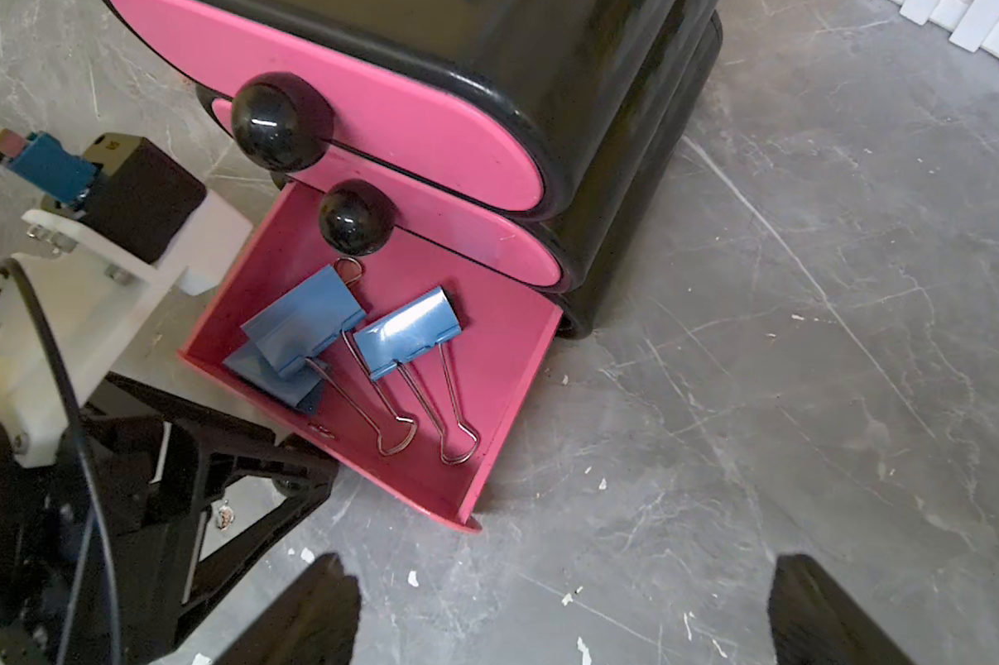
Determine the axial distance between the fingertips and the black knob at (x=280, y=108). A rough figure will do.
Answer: Still 12 centimetres.
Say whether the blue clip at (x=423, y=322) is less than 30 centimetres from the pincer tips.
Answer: Yes
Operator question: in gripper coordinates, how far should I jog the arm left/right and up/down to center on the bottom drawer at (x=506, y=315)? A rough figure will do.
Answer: You'd move 3 centimetres left and 7 centimetres down.
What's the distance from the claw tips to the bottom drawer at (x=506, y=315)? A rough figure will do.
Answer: Looks like 21 centimetres.
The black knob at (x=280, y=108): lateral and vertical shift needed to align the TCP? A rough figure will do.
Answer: 9 centimetres left and 5 centimetres up.
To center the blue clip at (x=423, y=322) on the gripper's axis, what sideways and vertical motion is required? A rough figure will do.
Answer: You'd move 7 centimetres left and 7 centimetres down.
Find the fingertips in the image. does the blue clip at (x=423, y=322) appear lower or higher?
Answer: The blue clip at (x=423, y=322) is higher in the image.
